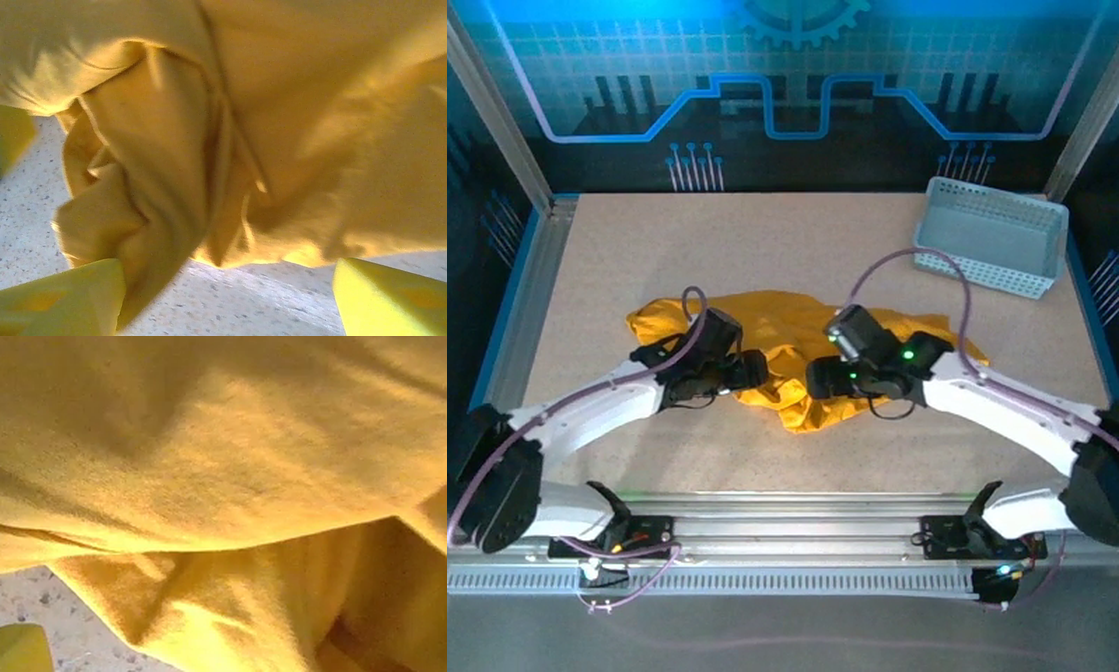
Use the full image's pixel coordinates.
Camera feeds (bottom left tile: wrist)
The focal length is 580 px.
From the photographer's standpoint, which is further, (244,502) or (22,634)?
(244,502)

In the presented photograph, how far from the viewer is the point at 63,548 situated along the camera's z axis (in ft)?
0.392

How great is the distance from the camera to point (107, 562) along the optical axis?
151 millimetres

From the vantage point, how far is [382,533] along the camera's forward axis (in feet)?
0.487

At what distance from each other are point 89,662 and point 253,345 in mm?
104

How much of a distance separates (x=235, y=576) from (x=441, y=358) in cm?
6.5

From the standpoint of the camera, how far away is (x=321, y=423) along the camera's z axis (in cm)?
10.6

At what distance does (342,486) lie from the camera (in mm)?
110

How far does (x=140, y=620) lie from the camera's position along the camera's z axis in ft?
0.507

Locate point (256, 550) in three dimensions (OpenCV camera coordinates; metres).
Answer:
(0.008, 0.010, 0.132)

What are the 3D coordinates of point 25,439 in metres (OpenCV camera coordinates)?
(-0.035, -0.012, 0.105)

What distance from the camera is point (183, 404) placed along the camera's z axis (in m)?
0.104

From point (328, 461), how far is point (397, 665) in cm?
6.8

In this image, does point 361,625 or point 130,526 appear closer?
point 130,526

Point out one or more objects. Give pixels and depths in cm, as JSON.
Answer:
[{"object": "t-shirt", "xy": [227, 360], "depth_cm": 10.2}]

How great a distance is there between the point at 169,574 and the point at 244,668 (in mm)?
30

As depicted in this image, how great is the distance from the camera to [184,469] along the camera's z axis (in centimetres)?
10.8

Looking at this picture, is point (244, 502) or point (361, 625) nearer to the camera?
point (244, 502)
